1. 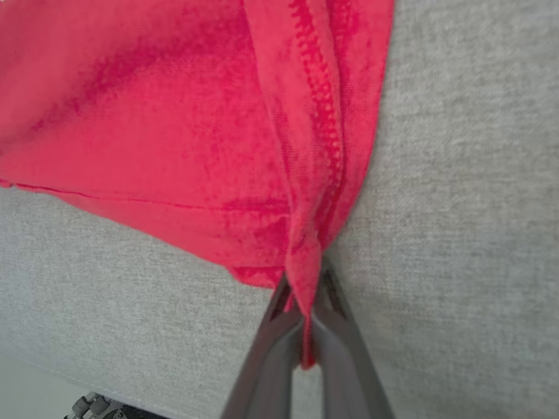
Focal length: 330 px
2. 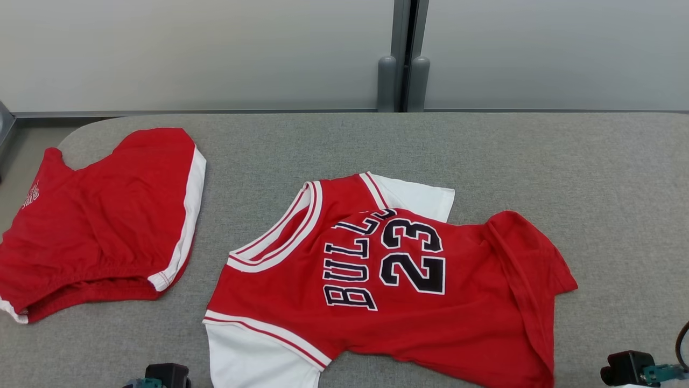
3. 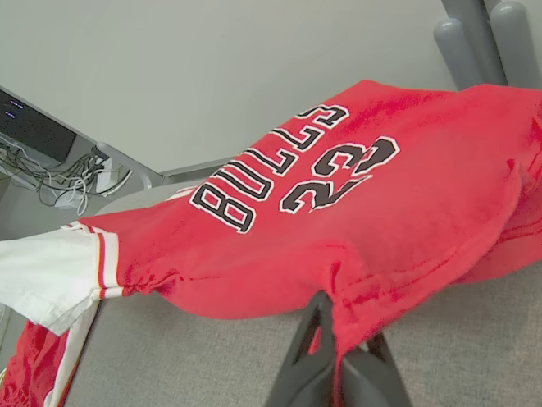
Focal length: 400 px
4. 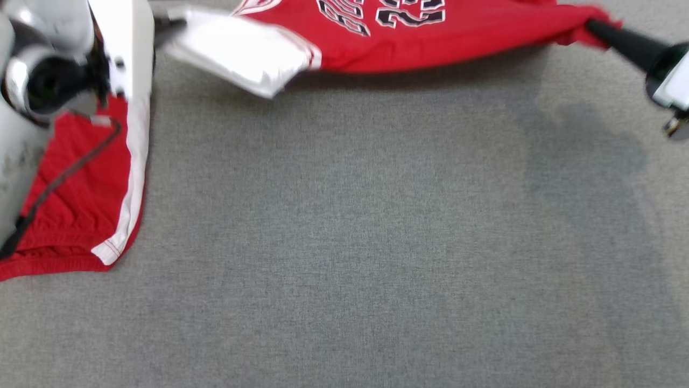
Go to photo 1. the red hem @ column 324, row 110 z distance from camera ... 8.8 cm
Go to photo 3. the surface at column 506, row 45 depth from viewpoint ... 45.1 cm
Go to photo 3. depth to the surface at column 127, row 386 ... 36.2 cm
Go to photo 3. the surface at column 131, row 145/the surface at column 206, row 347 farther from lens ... the surface at column 131, row 145
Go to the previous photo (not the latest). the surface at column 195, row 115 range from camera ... 85.3 cm
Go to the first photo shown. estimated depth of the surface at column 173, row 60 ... 11.6 cm
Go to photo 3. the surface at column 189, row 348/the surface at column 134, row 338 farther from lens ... the surface at column 134, row 338
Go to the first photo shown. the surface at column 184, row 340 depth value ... 13.5 cm
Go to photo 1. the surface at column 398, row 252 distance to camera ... 9.4 cm
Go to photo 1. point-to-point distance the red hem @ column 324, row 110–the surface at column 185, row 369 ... 11.8 cm
